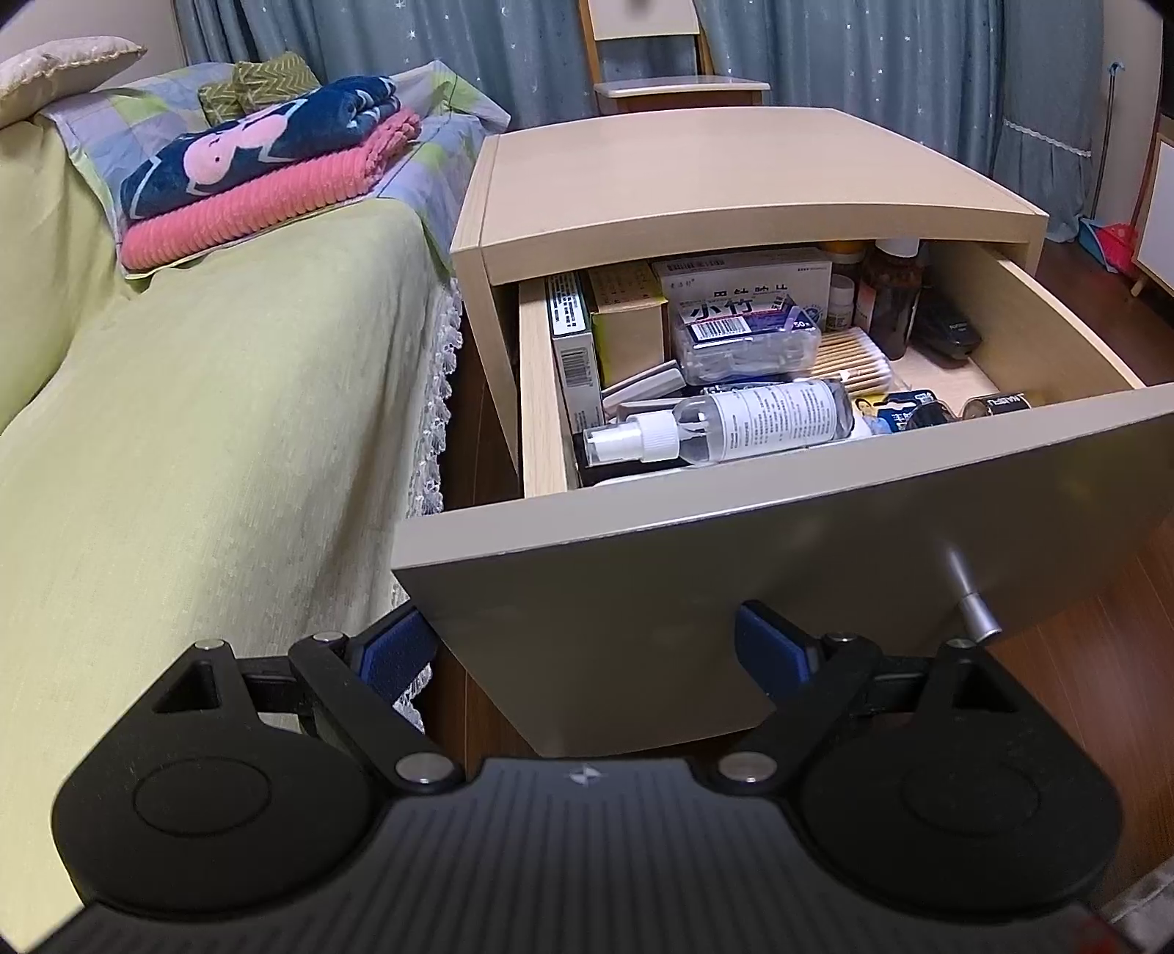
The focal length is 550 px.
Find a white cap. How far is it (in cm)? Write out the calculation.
Pixel: (646, 439)
Edge pixels: (586, 445), (677, 433)
Apparent span = sqrt((677 - 586)^2 + (445 - 433)^2) = 92 px
True span: about 4.2 cm
Distance from the camera = focal length * true span / apparent span = 550 * 4.2 / 92 = 25.1 cm
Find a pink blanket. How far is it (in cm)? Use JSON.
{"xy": [295, 190], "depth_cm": 61.9}
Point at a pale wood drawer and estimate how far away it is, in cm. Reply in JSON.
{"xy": [588, 607], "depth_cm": 12.7}
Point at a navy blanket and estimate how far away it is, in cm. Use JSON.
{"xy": [340, 114], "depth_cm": 58.4}
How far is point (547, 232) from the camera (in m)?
0.272
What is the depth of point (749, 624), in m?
0.124
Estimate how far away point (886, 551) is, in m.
0.123
